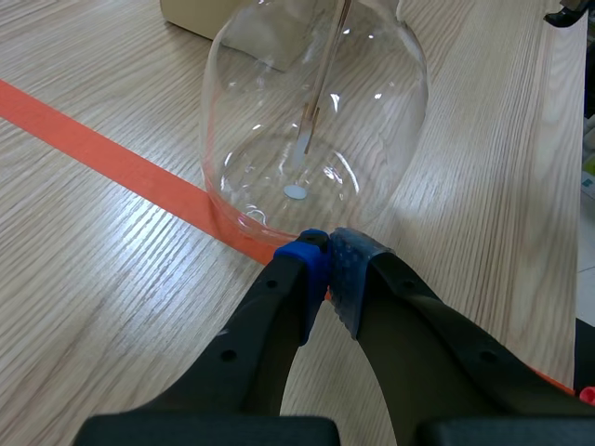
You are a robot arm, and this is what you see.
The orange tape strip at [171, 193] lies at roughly 183 millimeters from the camera.
